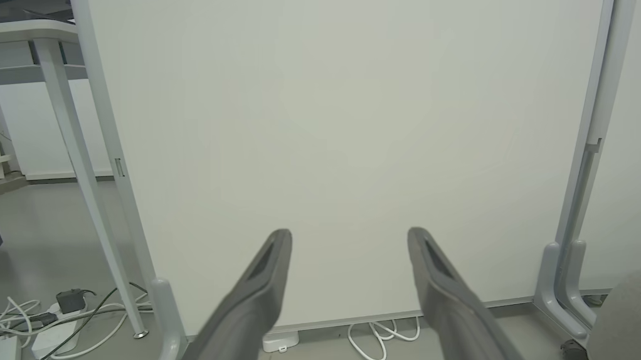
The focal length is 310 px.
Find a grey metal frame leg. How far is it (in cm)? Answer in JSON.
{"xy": [47, 49], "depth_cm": 61.4}
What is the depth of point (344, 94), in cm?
58.8
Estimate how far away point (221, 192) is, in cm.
62.1
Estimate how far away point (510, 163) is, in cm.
68.7
